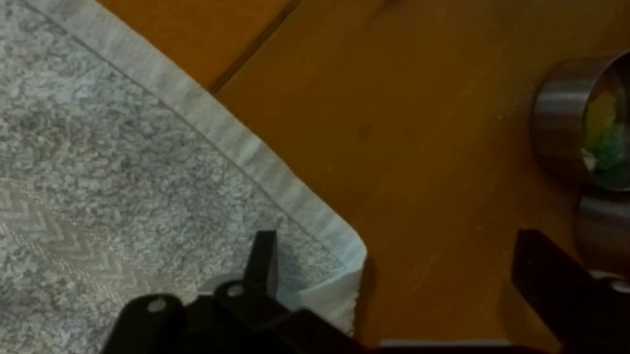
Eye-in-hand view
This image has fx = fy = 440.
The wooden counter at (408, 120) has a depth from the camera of 18.3 centimeters.
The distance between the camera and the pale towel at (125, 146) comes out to 14.3 centimeters.
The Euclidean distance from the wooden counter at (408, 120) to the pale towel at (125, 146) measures 10.8 centimeters.
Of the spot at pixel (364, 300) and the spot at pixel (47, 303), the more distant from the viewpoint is the spot at pixel (364, 300).
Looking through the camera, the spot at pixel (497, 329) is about 21.7 centimeters away.
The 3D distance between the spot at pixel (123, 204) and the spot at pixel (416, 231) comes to 11.8 centimeters.
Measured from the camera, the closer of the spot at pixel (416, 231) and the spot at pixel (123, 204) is the spot at pixel (123, 204).
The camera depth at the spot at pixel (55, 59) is 13.3 centimeters.
